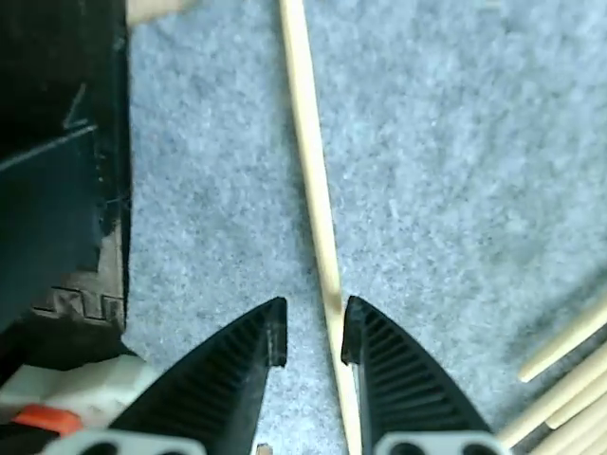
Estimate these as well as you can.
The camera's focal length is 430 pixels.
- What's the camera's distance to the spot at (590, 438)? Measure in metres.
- Roughly 0.144 m.
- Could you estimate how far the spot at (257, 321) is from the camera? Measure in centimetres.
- I'd estimate 11.0 cm.
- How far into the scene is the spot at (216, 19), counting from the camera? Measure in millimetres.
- Looks like 96 mm.
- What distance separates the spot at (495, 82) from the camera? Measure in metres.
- Somewhere near 0.099 m.
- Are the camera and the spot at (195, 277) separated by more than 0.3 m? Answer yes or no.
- No.
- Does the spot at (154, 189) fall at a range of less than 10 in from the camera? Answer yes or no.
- Yes.
